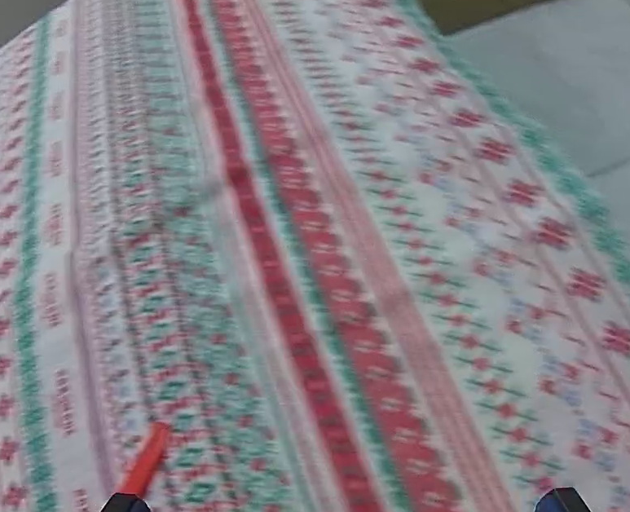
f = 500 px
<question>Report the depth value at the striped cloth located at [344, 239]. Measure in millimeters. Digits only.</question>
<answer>287</answer>
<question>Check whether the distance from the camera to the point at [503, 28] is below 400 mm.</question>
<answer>No</answer>
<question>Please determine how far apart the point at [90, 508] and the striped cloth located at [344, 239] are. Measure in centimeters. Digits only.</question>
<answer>18.6</answer>
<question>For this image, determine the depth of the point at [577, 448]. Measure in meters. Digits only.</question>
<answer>0.204</answer>
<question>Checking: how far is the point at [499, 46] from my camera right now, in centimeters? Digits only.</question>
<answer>74.4</answer>
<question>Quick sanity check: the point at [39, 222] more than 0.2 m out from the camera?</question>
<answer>Yes</answer>
